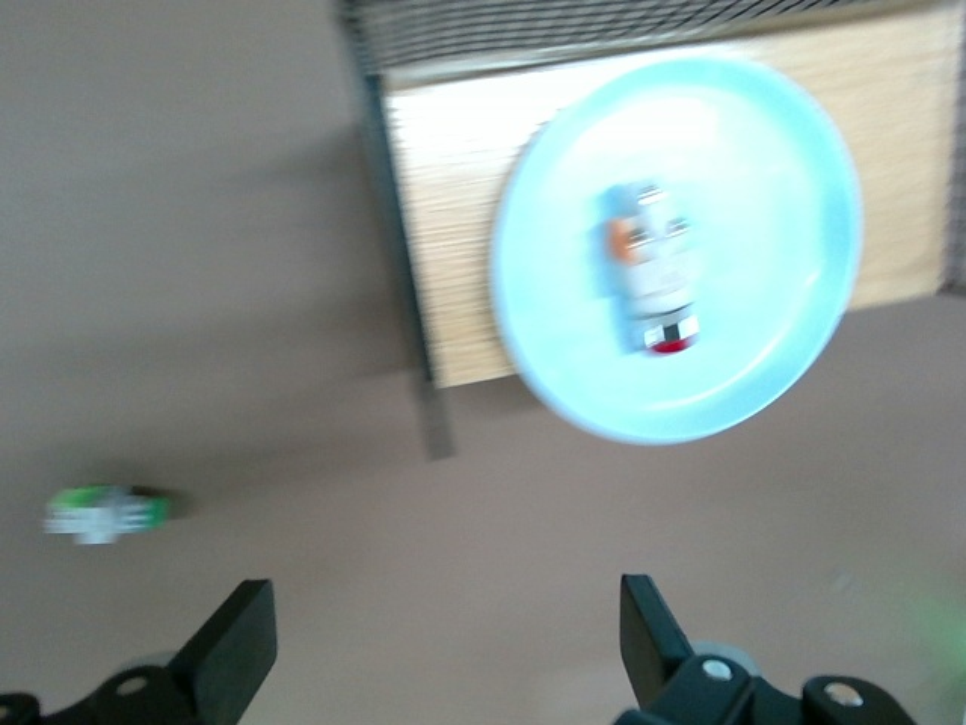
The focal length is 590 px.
depth to the pale blue plate at 743,147 (centimeters):
28.7
the pale blue plate at 743,147 physical width (centimeters):
19.0
